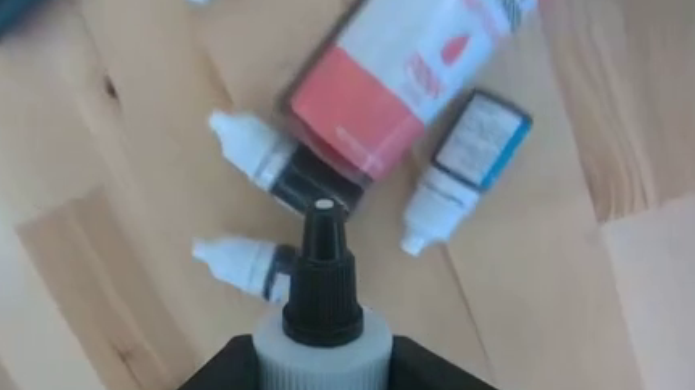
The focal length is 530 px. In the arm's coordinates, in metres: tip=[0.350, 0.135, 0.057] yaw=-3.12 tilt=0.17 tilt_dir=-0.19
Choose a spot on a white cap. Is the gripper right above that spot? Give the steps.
White cap: at (260, 149)
Spot straight below the gripper: (321, 355)
Error right in the picture ≈ -0.022 m
Error up in the picture ≈ 0.036 m
Picture right, in the arm's axes = (cos(yaw), sin(yaw)) = (cos(-3.12), sin(-3.12)) = (-1.000, -0.022)
Picture up, in the arm's axes = (-sin(yaw), cos(yaw)) = (0.022, -1.000)
Move = error right × picture right + error up × picture up = -0.022 × (-1.000, -0.022) + 0.036 × (0.022, -1.000) = (0.023, -0.036) m
New position = tip + move = (0.350, 0.135) + (0.023, -0.036) = (0.373, 0.099) m
Distance to move = √(0.023² + (-0.036)²) = 0.043 m
Lined up (within 0.02 m)? 0.043 ≥ 0.02, so no
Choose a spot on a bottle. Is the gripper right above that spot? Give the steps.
Bottle: at (479, 147)
Spot straight below the gripper: (321, 355)
Error right in the picture ≈ 0.037 m
Error up in the picture ≈ 0.038 m
Picture right, in the arm's axes = (cos(yaw), sin(yaw)) = (cos(-3.12), sin(-3.12)) = (-1.000, -0.022)
Picture up, in the arm's axes = (-sin(yaw), cos(yaw)) = (0.022, -1.000)
Move = error right × picture right + error up × picture up = 0.037 × (-1.000, -0.022) + 0.038 × (0.022, -1.000) = (-0.036, -0.039) m
New position = tip + move = (0.350, 0.135) + (-0.036, -0.039) = (0.314, 0.096) m
Distance to move = √((-0.036)² + (-0.039)²) = 0.053 m
Lined up (within 0.02 m)? 0.053 ≥ 0.02, so no
